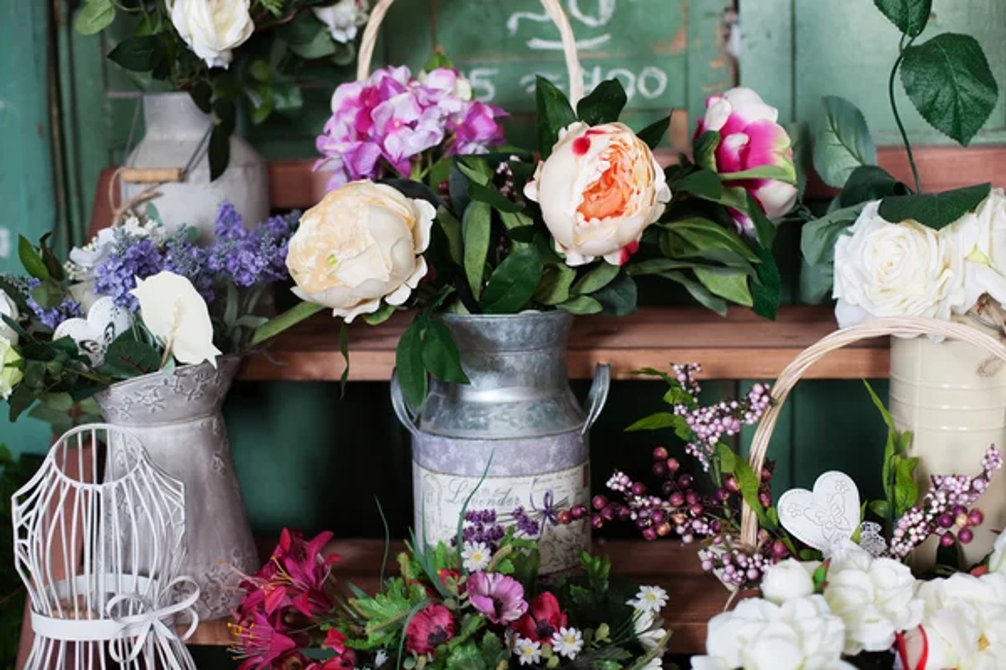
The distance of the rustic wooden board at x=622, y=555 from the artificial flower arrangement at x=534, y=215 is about 38cm.
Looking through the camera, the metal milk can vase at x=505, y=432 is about 150cm away.
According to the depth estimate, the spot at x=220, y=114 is 165cm from the camera.
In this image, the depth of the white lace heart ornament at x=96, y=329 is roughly 150cm.
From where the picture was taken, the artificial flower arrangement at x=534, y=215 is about 148cm away.
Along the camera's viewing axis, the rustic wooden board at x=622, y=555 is 171cm out.
